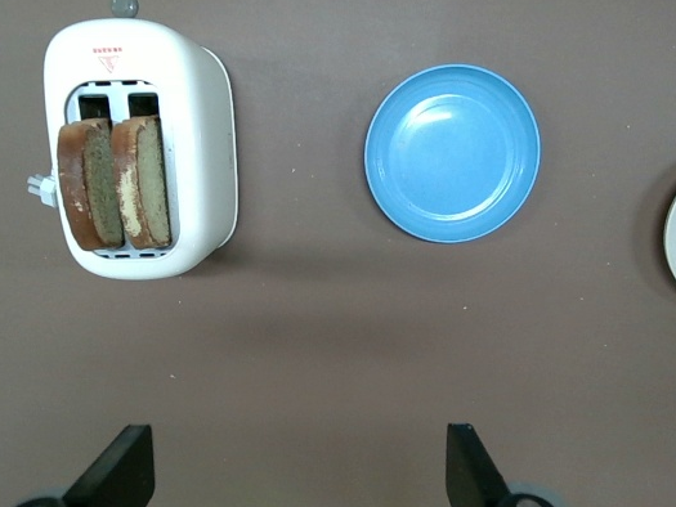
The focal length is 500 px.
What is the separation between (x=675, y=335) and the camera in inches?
25.05

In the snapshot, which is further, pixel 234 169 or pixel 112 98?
pixel 234 169

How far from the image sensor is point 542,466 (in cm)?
67.4

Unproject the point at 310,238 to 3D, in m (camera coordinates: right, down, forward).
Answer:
(-0.032, -0.018, 0.598)

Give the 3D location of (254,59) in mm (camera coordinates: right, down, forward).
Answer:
(-94, -216, 552)

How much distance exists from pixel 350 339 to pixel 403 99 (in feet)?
0.963

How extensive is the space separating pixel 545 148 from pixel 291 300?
0.351m

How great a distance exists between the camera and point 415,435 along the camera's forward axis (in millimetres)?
659

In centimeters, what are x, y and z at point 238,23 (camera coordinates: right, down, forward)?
(-10.9, -25.4, 54.3)

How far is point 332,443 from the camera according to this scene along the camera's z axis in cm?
65.9

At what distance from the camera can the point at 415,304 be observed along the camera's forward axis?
61.9 cm

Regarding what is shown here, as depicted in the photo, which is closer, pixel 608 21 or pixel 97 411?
pixel 608 21

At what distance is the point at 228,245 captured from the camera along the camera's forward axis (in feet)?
1.963

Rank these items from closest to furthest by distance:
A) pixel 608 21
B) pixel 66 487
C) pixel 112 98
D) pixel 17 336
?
pixel 112 98, pixel 608 21, pixel 17 336, pixel 66 487

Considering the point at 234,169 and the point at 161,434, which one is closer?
the point at 234,169

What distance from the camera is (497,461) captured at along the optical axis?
67.1 centimetres

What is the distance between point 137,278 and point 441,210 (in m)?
0.340

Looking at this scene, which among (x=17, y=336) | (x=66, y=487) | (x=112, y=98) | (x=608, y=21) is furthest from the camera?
(x=66, y=487)

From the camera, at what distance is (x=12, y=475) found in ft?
2.167

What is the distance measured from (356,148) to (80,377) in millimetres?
451

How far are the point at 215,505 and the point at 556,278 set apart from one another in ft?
1.770

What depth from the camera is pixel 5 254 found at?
0.594 meters

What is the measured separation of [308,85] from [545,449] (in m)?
0.559
